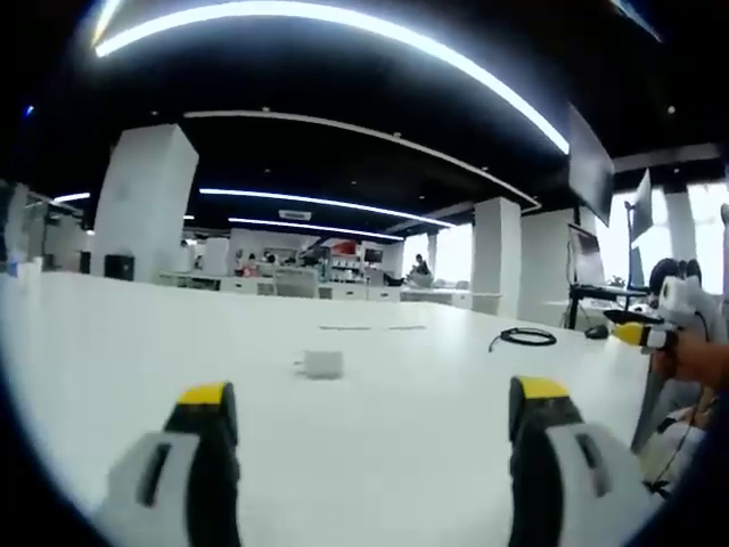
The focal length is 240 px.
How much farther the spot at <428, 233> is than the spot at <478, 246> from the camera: 1.23 metres.
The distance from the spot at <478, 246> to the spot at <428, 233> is 1.54 metres.
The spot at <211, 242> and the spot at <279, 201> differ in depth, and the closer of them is the spot at <211, 242>.
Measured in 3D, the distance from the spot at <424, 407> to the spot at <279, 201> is 5.51 metres.
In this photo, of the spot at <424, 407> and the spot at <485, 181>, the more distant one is the spot at <485, 181>.
